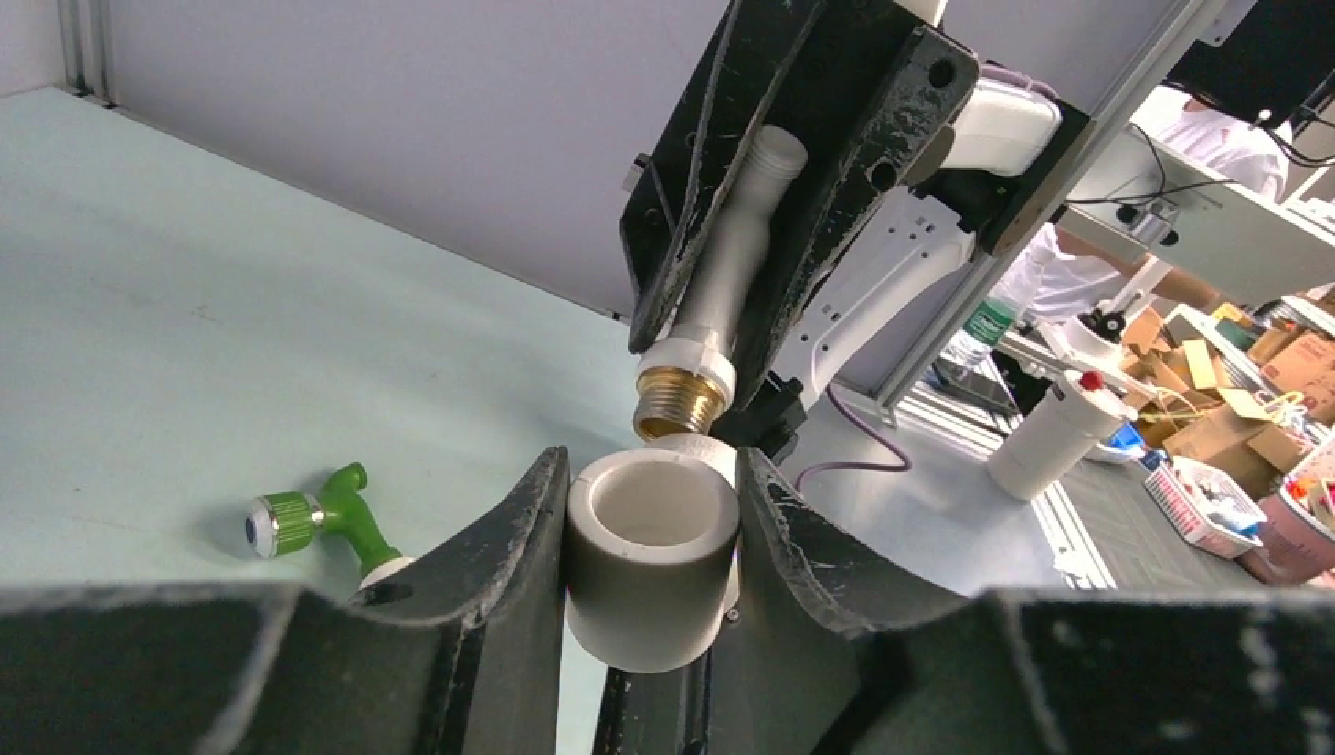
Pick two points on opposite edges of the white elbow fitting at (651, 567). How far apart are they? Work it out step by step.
True size ≈ 4.4 cm
Opposite edges: (651, 447), (651, 672)
Size in pixels = 672 - 447 = 225 px
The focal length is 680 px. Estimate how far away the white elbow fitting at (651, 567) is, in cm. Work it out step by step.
Depth = focal length × true size / size in pixels = 680 × 4.4 / 225 = 13.3 cm
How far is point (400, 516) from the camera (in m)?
0.49
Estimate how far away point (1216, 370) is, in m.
3.48
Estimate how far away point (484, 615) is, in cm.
6.5
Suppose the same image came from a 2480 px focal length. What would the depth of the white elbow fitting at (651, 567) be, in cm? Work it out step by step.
Depth = focal length × true size / size in pixels = 2480 × 4.4 / 225 = 48.5 cm
